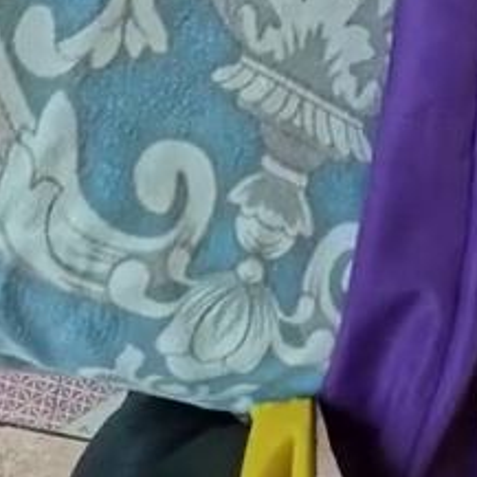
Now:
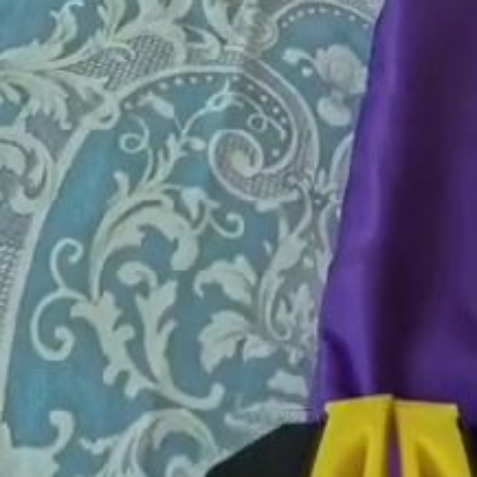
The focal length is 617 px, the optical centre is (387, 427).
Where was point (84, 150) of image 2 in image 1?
out of view
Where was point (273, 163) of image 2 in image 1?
out of view
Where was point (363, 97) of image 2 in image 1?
out of view
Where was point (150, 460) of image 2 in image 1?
out of view
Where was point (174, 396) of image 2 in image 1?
out of view
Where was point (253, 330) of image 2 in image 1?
out of view
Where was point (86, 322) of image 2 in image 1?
out of view
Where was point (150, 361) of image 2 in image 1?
out of view
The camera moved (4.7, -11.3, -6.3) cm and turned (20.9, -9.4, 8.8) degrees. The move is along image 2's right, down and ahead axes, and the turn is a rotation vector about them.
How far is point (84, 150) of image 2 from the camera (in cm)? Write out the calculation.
Match in image 1: out of view, so can't triangulate
Depth ≈ 24.6 cm
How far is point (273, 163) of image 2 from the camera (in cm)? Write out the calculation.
Match in image 1: out of view, so can't triangulate
Depth ≈ 28.9 cm
